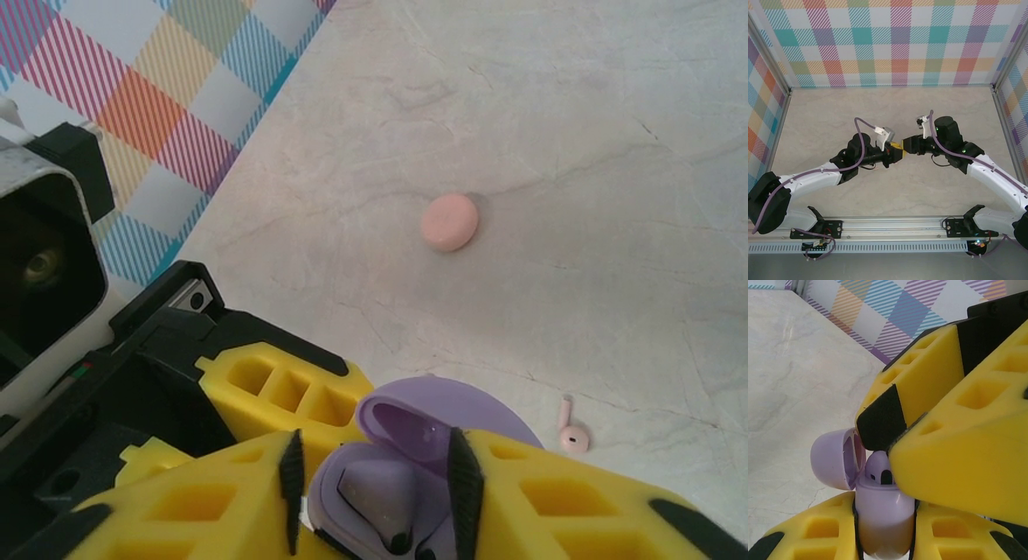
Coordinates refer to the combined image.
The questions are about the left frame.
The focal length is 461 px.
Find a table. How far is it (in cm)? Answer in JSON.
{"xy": [607, 130], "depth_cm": 33.7}
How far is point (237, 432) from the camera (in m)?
0.122
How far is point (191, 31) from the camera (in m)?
0.628
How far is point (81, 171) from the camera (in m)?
0.100
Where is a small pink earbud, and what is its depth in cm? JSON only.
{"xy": [571, 437], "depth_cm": 26.5}
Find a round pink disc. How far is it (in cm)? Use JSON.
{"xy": [450, 223], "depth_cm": 36.7}
